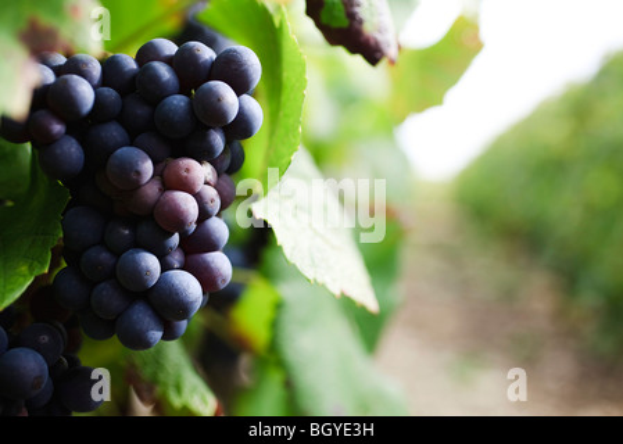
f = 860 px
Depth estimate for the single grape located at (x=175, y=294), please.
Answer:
21.8 cm.
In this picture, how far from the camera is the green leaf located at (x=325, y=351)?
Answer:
Maybe 35.7 cm.
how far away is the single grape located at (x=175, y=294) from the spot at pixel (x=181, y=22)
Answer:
About 12.1 cm, straight-line.
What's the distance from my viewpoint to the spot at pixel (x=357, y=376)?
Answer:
It's roughly 35.8 cm from the lens.
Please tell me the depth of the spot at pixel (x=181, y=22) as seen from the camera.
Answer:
About 30.0 cm.
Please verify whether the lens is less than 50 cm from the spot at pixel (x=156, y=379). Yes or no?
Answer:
yes
